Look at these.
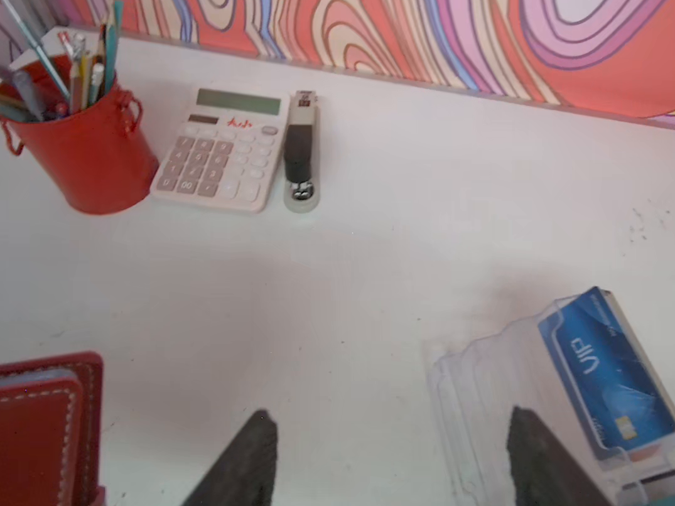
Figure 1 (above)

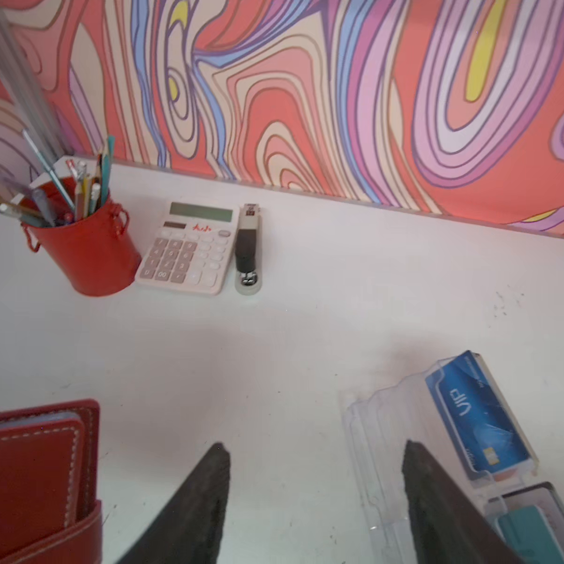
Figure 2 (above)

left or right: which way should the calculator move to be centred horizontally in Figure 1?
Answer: Right
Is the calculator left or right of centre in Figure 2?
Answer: Left
